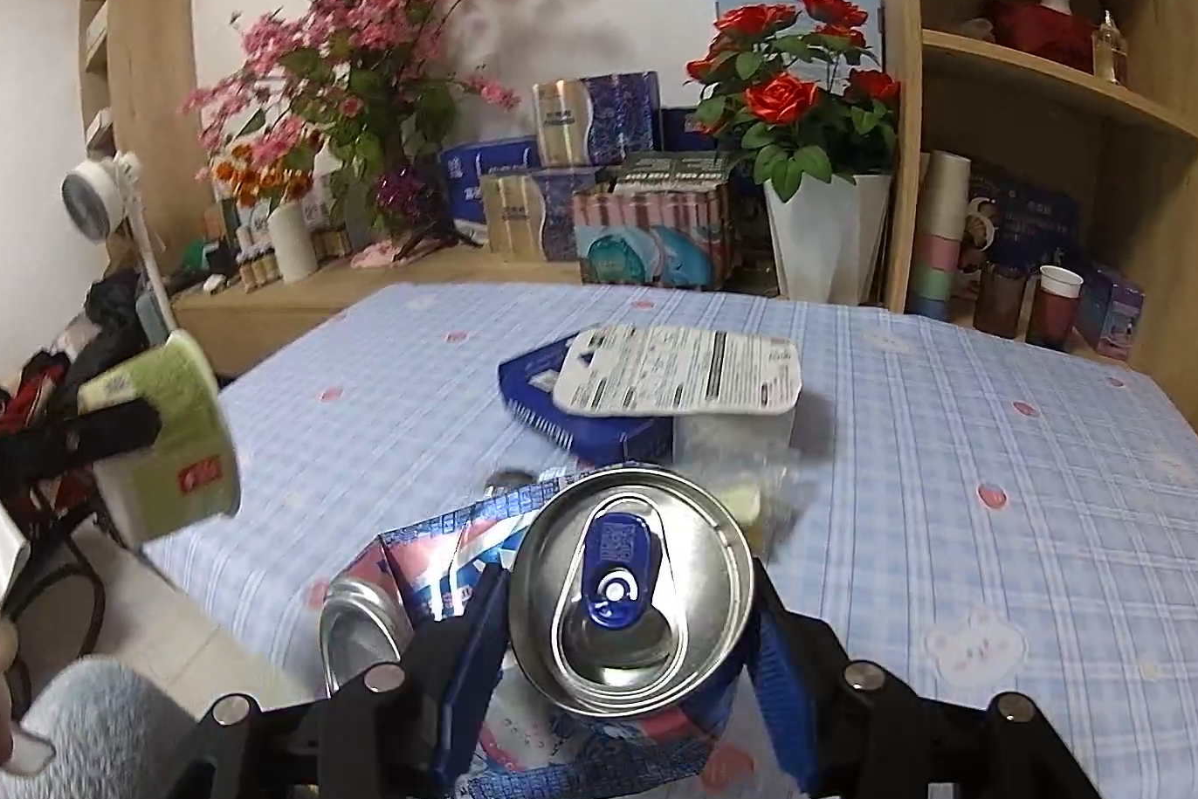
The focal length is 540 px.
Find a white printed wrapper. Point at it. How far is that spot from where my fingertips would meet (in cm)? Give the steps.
Where the fingertips would meet: pixel (628, 591), depth ≈ 12.9 cm
White printed wrapper: pixel (684, 373), depth ≈ 36.9 cm
Forward = object depth - fingertip depth = 36.9 - 12.9 = 24.0 cm
Right of the fingertips ≈ 4.0 cm
Down from the fingertips ≈ -8.4 cm
Total distance = sqrt(forward^2 + right^2 + down^2) = sqrt(24.0^2 + 4.0^2 + (-8.4)^2) = 25.7 cm
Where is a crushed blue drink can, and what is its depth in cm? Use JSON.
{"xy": [632, 589], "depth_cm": 10.4}
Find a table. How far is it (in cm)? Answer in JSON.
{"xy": [1017, 451], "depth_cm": 36.3}
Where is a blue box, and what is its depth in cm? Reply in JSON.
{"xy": [587, 415], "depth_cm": 36.3}
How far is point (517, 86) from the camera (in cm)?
94.3
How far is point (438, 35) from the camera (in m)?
0.808
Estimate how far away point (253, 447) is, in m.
0.443
